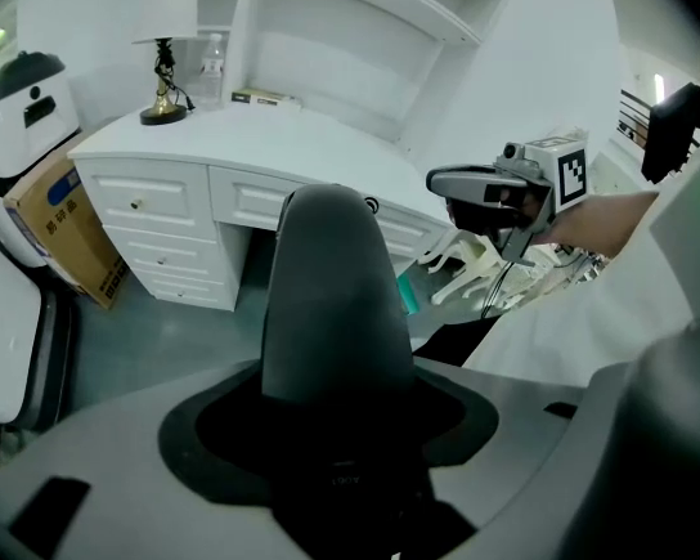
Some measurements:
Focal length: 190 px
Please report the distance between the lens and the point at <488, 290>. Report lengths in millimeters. I'd say 1821 millimeters.
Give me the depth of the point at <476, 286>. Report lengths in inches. Estimated at 61.5 inches.
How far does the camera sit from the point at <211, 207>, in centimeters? Somewhere near 34.4 centimeters.
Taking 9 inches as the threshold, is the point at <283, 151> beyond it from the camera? yes
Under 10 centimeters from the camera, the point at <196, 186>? no
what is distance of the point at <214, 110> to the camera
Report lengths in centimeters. Looks like 36.7 centimeters.
